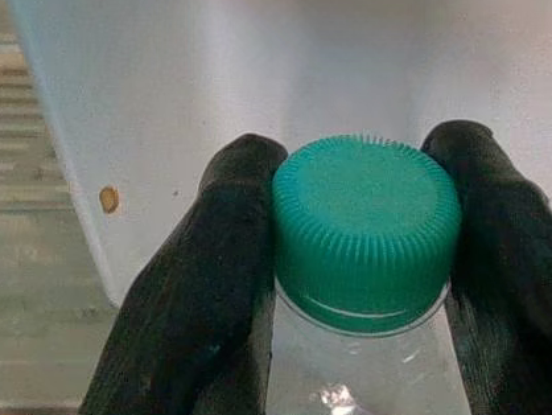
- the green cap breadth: 2.6 centimetres.
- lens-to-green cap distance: 7.7 centimetres.
